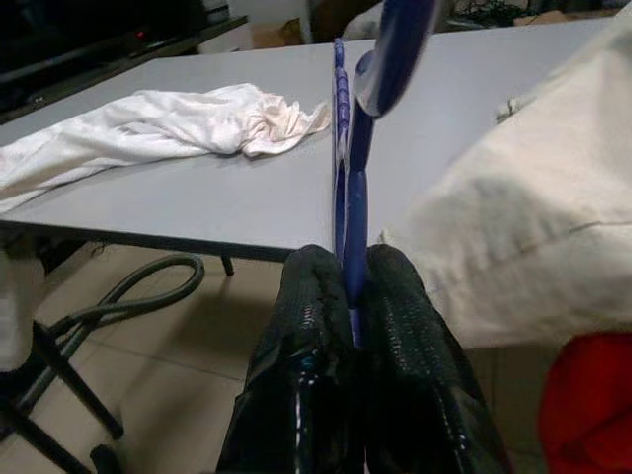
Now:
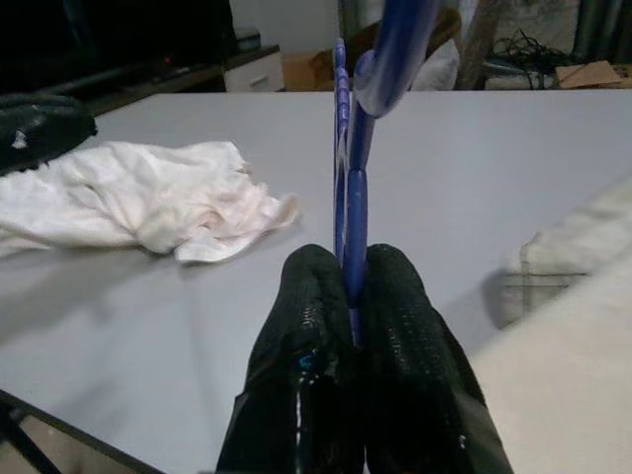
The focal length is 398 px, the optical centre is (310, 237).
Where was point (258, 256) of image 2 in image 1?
[307, 151]
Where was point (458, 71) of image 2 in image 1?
hidden
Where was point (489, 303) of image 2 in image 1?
hidden
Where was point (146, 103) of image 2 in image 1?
[144, 67]
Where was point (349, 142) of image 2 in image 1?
on the gripper
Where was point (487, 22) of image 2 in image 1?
out of view
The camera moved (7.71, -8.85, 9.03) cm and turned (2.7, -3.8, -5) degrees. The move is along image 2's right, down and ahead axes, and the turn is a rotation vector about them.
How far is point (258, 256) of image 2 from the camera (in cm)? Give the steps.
Match in image 1: (307, 151)
Lens distortion: small
Without the rotation = (307, 151) rotated by (-2.7, 3.8, 5) degrees = (340, 171)
Shift in y = 171 - 256 = -85 px
Pixels from centre = 171 - 237 = -66 px
Depth = (focal length · move down - pixels from centre · move ahead) / shift = (398 · (-8.85) - (-66) · 9.03) / (-85) = (-3522.3 - (-595.98)) / (-85) = -2926.32 / (-85) = 34.4 cm
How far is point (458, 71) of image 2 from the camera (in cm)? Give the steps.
Match in image 1: hidden, so can't triangulate
Depth ≈ 135.4 cm
